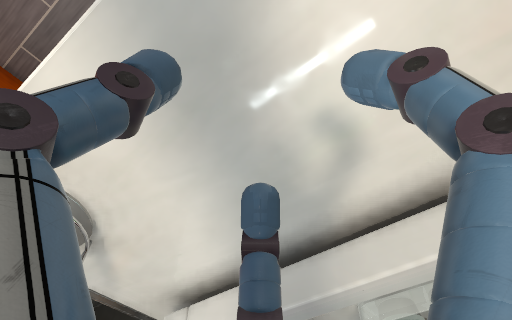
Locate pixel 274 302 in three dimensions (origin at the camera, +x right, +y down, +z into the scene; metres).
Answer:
(0.007, 0.056, 0.135)

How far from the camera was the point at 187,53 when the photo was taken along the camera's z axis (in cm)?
27.7

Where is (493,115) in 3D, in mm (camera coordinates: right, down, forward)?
(49, -9, 70)

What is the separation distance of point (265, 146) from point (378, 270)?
0.170 m

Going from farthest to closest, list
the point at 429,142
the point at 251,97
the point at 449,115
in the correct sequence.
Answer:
1. the point at 429,142
2. the point at 251,97
3. the point at 449,115

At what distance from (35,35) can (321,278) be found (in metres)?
1.307

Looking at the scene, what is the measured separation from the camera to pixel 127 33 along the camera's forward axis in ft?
0.875

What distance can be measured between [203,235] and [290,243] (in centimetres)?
11.3

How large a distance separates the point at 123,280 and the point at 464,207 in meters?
0.539

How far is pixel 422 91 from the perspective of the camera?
0.291 ft

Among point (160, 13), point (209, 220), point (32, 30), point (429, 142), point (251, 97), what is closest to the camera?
point (160, 13)

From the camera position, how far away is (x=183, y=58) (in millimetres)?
279

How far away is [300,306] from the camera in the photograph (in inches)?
15.27

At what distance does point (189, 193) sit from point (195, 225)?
5.8 cm

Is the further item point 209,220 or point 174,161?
point 209,220

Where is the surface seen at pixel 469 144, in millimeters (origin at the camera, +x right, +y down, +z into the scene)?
(43, -3, 69)

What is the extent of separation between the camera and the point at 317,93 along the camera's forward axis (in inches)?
11.76

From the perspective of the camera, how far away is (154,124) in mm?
324

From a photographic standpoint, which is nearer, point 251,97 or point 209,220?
point 251,97

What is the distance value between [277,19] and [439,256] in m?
0.232

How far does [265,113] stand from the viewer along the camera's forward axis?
31.3 centimetres

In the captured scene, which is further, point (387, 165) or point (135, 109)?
point (387, 165)

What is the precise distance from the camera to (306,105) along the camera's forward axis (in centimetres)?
30.7
